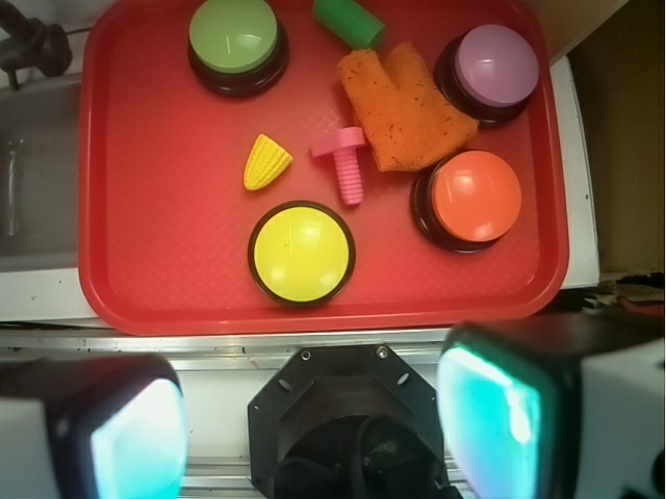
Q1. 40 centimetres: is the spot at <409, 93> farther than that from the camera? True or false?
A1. false

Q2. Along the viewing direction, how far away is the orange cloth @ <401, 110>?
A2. approx. 27.9 centimetres

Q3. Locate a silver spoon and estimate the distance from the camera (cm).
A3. not in frame

